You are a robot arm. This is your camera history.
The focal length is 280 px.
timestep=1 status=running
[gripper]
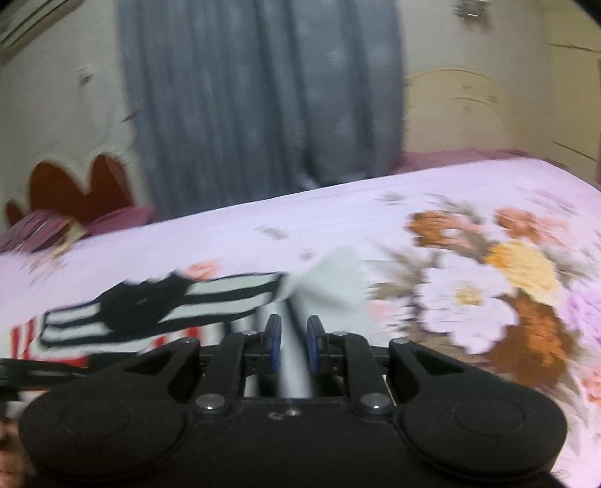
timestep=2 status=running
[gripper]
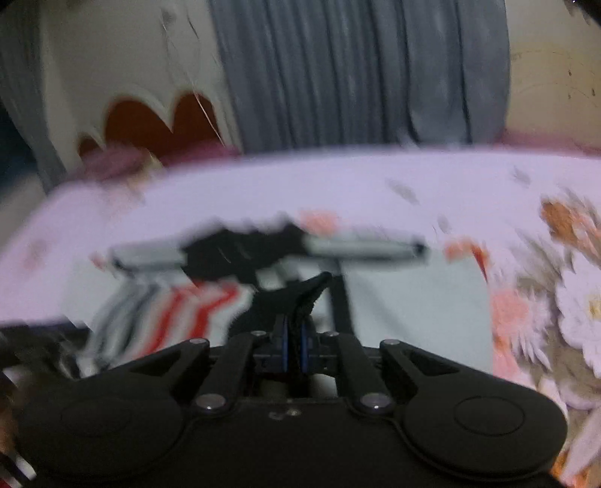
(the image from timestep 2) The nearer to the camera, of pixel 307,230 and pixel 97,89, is pixel 307,230.
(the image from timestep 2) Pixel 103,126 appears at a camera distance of 5.0ft.
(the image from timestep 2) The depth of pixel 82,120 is 4.9ft.
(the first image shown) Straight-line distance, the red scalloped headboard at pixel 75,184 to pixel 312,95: 5.1ft.
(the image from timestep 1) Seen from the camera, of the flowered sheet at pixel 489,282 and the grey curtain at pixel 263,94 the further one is the grey curtain.
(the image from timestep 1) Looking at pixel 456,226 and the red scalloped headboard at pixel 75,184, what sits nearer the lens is pixel 456,226.
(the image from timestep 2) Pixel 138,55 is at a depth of 3.9ft.
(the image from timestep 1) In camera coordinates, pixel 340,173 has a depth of 5.1ft.
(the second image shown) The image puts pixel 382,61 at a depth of 3.6ft.
